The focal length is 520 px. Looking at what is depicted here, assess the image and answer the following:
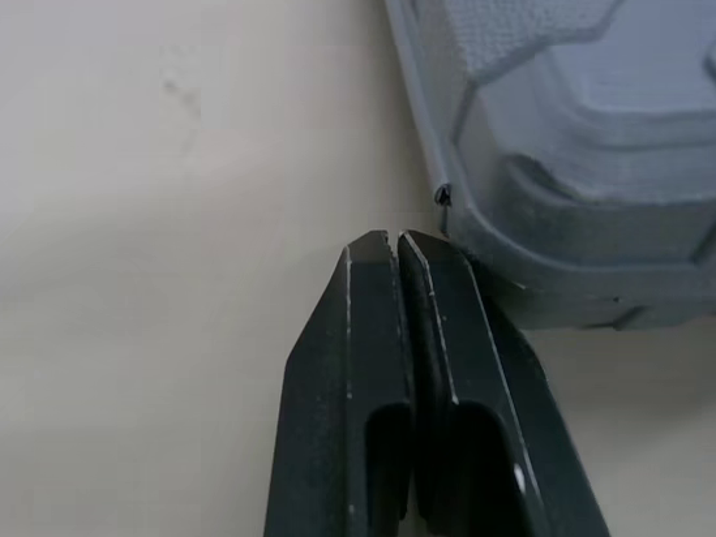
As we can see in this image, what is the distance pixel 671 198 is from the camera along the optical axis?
0.188 feet

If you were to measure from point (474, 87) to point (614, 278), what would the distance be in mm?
31

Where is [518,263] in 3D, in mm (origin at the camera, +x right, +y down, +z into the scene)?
(21, -1, 67)

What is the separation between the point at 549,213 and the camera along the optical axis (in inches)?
2.37

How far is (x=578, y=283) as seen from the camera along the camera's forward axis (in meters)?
0.067

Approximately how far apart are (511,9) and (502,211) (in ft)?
0.087

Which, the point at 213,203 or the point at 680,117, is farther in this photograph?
the point at 213,203

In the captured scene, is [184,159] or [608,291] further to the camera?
[184,159]

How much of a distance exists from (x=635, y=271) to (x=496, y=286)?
1.8 centimetres

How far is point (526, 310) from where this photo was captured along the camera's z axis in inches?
3.02

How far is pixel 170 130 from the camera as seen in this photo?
0.122m

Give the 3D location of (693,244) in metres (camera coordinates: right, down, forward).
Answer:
(0.041, -0.003, 0.062)

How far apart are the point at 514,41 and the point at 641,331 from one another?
5.2cm

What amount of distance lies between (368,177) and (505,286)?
0.168 ft

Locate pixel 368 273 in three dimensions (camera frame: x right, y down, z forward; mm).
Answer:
(1, 1, 70)

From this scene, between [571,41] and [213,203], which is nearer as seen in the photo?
[571,41]

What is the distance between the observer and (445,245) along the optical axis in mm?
75

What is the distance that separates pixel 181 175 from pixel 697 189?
0.320ft

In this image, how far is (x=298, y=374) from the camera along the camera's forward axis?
6.1cm

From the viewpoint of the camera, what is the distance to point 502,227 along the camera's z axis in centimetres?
6.6

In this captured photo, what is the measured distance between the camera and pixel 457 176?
0.073m
